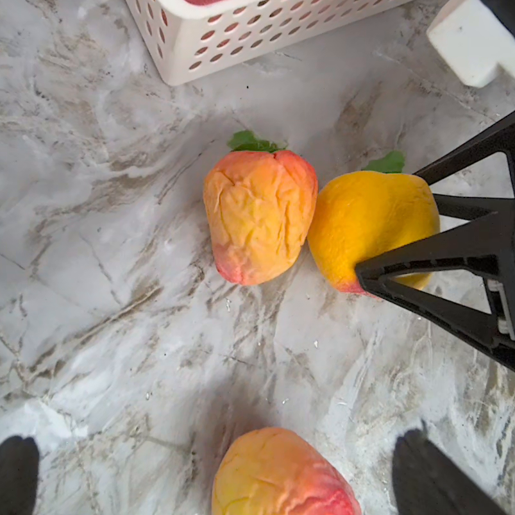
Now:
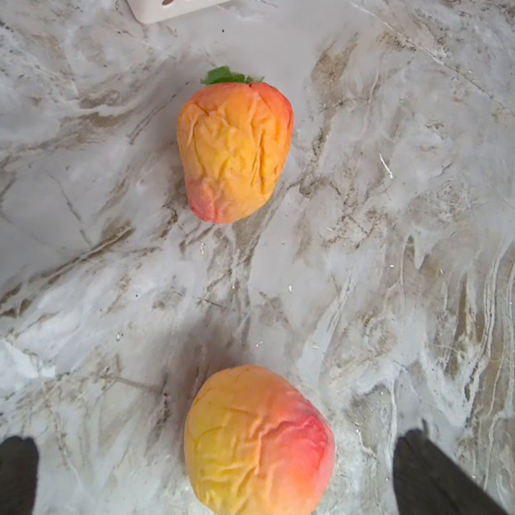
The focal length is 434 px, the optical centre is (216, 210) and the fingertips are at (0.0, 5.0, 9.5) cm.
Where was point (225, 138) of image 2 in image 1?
[250, 209]
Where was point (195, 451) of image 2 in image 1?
out of view
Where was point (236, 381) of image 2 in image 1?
[262, 449]
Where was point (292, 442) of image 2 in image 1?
out of view
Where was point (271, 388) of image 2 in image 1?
[297, 460]
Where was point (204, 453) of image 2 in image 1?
out of view
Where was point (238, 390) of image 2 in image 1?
[264, 459]
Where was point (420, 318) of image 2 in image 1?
[449, 372]
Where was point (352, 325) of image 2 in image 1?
[379, 380]
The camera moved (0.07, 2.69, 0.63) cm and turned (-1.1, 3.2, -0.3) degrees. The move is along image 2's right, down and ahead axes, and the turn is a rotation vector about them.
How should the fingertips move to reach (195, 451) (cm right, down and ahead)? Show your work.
Match in image 1: out of view, so can't triangulate
Depth ≈ 18.8 cm
Right of the camera ≈ -0.9 cm
Down from the camera ≈ 9.7 cm
From the fingertips = (right, down, depth) − fingertips = (-0.9, 9.7, 18.8) − (0.0, 5.0, 9.5) = (-0.9, 4.7, 9.3) cm
Would closing now pinch that exact spot? no
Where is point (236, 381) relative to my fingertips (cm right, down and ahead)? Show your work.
Match in image 1: (262, 449)
Lens distortion: small, but non-square pixels can throw off triangulation
Depth ≈ 19.7 cm
Right of the camera ≈ 0.9 cm
Down from the camera ≈ 7.3 cm
From the fingertips = (right, down, depth) − fingertips = (0.9, 7.3, 19.7) − (0.0, 5.0, 9.5) = (0.9, 2.3, 10.2) cm
Would closing now pinch that exact spot? no
